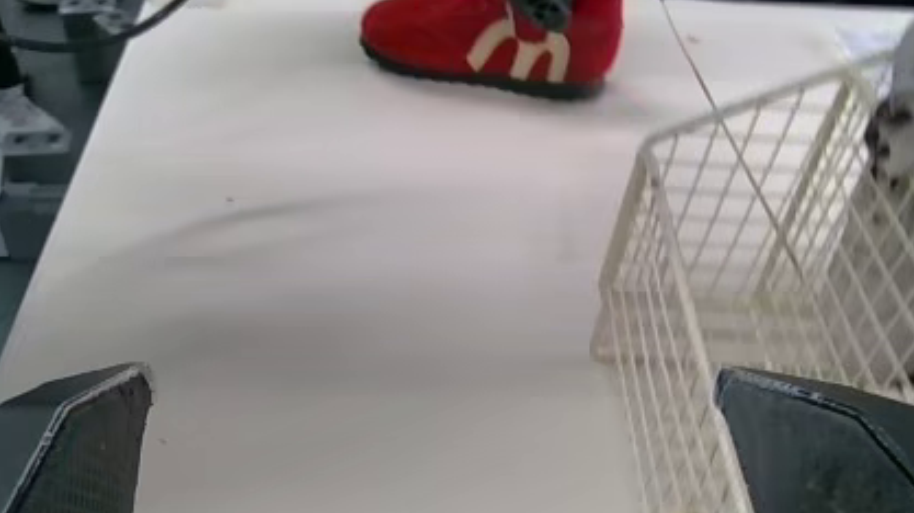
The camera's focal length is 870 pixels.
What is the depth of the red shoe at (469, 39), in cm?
52.5
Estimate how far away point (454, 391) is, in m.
0.354
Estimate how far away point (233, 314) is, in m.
0.385
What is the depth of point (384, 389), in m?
0.354
